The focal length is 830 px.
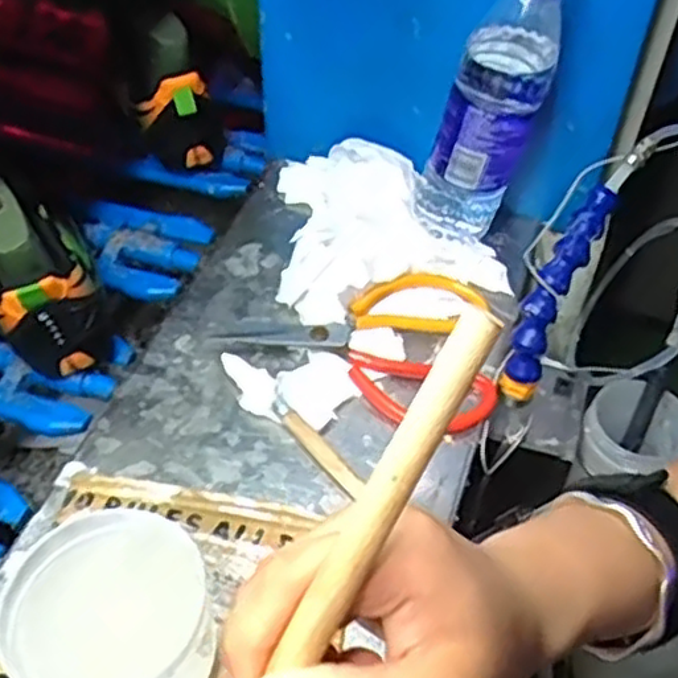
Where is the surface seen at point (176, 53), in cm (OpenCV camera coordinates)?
(-13.7, -24.0, 69.6)

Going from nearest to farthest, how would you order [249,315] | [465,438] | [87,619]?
[87,619] < [465,438] < [249,315]

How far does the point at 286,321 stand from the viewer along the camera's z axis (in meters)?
0.617

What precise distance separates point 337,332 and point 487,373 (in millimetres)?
110

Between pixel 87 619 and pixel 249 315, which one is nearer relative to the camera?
pixel 87 619

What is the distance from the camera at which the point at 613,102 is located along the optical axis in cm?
61.3

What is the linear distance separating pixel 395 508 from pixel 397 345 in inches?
15.30

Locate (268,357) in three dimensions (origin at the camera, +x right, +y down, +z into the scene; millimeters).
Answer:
(-50, 13, 588)

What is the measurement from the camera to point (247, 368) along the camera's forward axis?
565 millimetres

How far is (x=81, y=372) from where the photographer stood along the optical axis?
61.5 centimetres

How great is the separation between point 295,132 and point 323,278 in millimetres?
176

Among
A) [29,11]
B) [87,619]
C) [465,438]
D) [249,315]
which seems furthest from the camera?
[29,11]

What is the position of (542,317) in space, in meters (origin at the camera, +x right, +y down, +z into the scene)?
(0.135, -0.014, 0.549)

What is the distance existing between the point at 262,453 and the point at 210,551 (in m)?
0.078

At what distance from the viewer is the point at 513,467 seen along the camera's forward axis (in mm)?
628

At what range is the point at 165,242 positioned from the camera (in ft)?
2.357

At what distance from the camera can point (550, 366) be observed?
0.675 metres

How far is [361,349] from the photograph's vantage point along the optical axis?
0.589 m

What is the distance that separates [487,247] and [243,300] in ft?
0.661

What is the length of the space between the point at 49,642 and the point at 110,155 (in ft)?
1.935

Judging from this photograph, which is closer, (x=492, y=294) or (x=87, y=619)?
(x=87, y=619)

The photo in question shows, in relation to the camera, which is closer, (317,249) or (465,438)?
(465,438)

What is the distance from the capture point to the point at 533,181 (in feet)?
2.294
